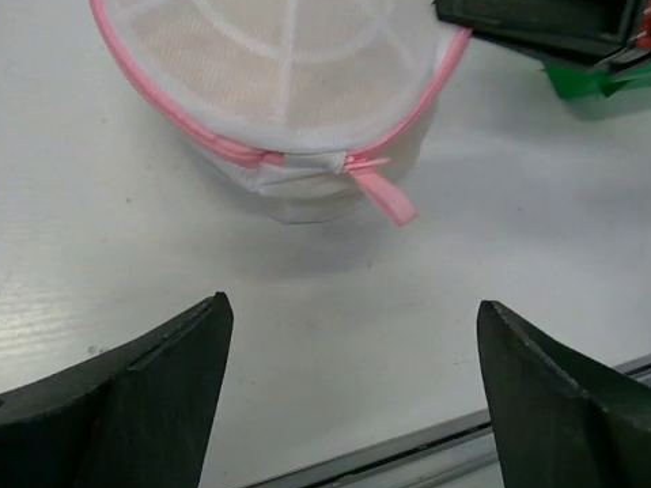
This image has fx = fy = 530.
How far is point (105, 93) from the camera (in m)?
0.31
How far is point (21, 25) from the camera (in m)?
0.30
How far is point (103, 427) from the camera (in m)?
0.08
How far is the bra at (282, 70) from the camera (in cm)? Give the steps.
Actual size ≈ 13.5 cm
Opposite edges: (122, 70), (453, 70)
Size in pixels = 453 − 122 = 331 px
Distance = focal length × actual size ÷ size in pixels = 530 × 13.5 ÷ 331 = 21.6 cm
